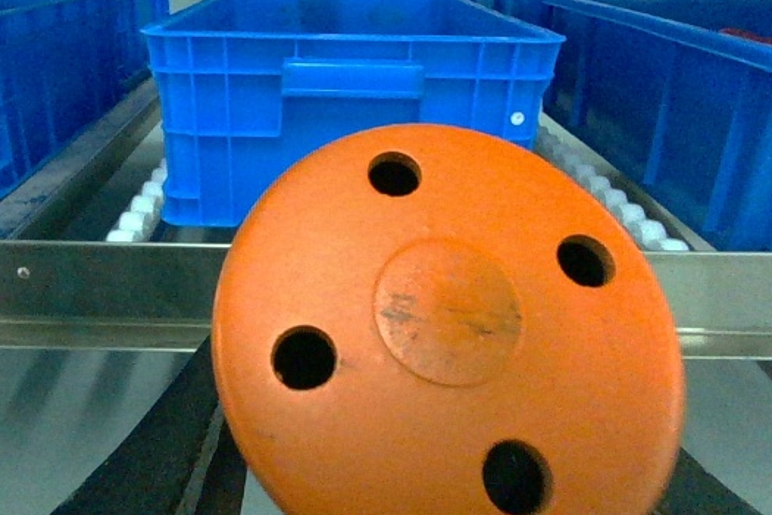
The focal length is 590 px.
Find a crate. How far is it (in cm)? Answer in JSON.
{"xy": [349, 90], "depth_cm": 43.1}
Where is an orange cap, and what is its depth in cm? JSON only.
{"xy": [449, 333], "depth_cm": 7.4}
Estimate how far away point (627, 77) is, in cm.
61.8
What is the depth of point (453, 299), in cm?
7.5
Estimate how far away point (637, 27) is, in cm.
57.8
